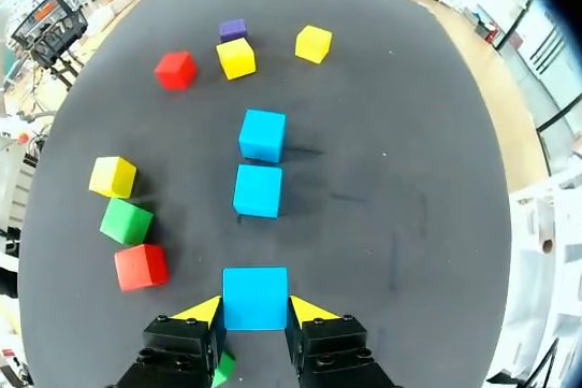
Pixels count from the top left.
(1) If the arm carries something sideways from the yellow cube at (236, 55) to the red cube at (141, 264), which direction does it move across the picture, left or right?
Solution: left
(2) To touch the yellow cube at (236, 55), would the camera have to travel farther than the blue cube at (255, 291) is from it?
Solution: yes
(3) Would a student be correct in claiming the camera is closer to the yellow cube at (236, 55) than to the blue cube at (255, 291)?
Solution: no
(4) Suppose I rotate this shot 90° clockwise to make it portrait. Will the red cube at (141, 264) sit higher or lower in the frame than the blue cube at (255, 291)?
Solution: higher
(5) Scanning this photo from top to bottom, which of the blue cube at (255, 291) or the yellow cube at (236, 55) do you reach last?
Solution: the blue cube
